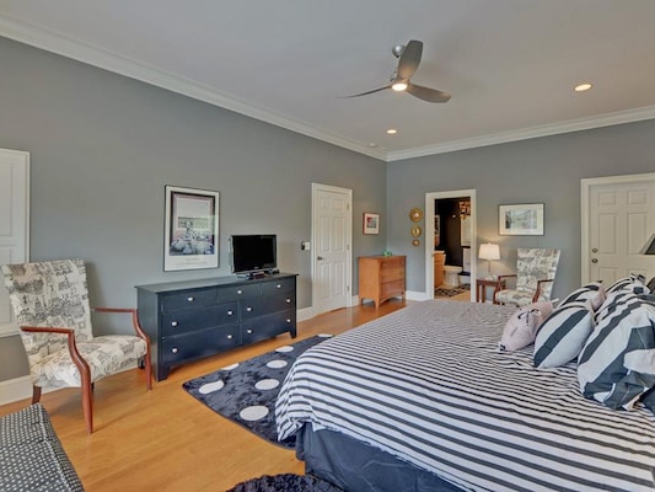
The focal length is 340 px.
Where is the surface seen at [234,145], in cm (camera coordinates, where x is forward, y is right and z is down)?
(422, -114, -124)

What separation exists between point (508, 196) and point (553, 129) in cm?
113

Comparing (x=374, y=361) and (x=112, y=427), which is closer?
(x=374, y=361)

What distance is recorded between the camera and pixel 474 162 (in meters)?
5.70

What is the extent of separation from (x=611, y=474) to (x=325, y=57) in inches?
131

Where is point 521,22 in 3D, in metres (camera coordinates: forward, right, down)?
(2.50, 1.49, -1.71)

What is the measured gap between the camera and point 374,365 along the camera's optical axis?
1.61m

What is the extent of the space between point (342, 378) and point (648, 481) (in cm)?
110

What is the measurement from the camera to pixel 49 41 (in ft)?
9.30

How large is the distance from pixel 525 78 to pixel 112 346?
4514mm

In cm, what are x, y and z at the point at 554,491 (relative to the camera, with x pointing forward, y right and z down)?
(102, 71, 77)

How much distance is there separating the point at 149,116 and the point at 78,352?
231cm

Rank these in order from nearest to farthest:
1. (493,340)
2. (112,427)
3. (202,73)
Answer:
(493,340), (112,427), (202,73)

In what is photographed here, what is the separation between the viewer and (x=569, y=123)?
4670 millimetres

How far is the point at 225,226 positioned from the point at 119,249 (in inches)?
45.6

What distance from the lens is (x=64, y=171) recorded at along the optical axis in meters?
2.97

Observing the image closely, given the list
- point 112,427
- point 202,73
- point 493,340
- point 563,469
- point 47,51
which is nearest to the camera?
point 563,469

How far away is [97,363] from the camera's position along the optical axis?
2.44m

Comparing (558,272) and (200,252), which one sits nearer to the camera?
(200,252)

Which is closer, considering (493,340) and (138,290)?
(493,340)

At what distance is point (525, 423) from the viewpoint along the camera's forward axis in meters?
1.13

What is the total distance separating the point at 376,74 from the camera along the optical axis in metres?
3.37

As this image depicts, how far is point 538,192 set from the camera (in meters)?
5.07
